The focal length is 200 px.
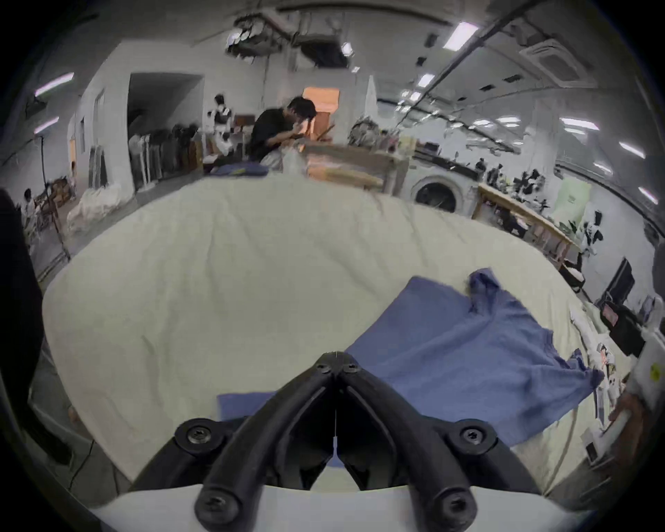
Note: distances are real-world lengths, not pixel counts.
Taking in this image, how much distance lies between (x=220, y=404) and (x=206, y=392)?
23 mm

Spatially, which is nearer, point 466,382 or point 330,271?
point 466,382

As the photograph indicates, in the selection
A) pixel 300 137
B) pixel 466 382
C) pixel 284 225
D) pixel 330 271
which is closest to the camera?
pixel 466 382

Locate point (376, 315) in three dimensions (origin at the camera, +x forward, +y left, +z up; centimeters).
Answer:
(30.1, -6.9, -7.8)

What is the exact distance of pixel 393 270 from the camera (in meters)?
0.40

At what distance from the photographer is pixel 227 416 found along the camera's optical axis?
0.497 ft

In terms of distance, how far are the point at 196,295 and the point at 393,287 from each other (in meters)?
0.34

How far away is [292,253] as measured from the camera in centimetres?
39.0

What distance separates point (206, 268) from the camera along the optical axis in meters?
0.31

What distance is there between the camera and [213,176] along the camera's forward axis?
756mm

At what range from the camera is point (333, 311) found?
29.3 centimetres

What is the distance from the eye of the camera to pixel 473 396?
0.654 feet

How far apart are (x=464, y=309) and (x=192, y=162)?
5029 millimetres

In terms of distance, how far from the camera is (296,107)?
47.16 inches

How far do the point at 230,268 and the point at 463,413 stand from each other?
0.44 meters

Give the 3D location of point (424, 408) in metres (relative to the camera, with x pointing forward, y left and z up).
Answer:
(0.190, -0.115, -0.179)

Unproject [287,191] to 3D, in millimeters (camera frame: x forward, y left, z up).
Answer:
(692, 170, 282)

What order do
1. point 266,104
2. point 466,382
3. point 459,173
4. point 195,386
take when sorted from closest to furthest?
point 195,386 → point 466,382 → point 459,173 → point 266,104

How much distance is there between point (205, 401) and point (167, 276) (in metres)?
0.24

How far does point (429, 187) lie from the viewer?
1.30m

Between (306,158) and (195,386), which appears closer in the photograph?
(195,386)

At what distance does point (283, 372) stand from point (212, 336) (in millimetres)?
107

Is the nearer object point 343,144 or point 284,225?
point 284,225
